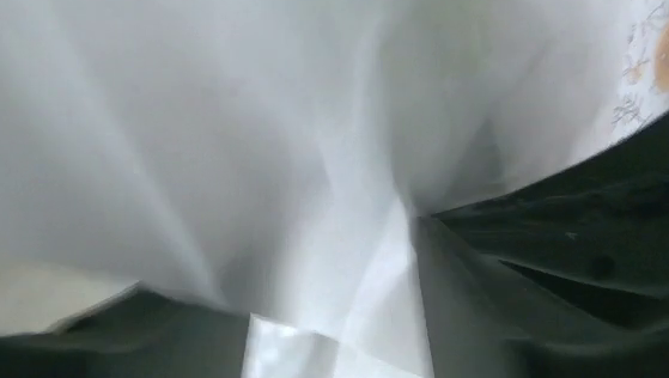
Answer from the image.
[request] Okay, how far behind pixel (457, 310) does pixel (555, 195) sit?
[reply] ~8.5 centimeters.
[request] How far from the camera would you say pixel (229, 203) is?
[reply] ~17.2 centimeters.
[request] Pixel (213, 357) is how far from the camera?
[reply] ~9.4 centimeters.
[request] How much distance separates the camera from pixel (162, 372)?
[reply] ~6.8 centimeters.
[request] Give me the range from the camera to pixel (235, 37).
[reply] ~15.4 centimeters.
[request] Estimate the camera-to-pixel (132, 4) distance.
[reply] ~13.7 centimeters.
